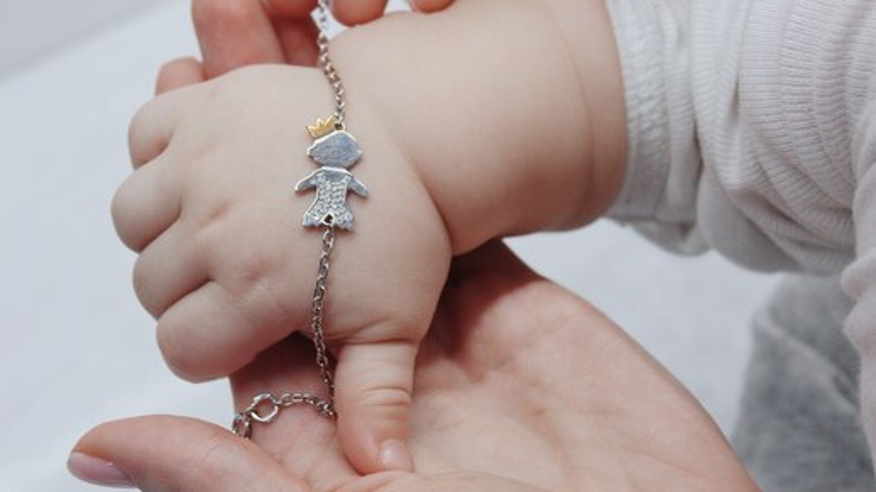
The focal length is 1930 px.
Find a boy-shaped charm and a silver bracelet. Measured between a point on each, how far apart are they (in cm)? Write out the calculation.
Boy-shaped charm: pixel (332, 180), depth ≈ 32.7 cm
Silver bracelet: pixel (318, 217), depth ≈ 32.4 cm
Offset in the image plane ≈ 0.7 cm
Depth offset = 32.7 − 32.4 = 0.3 cm
Straight-line distance = √(offset in the image plane² + depth offset²) = √(0.7² + 0.3²) = 0.8 cm
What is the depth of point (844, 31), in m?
0.320
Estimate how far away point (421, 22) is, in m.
0.354
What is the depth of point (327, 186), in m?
0.326
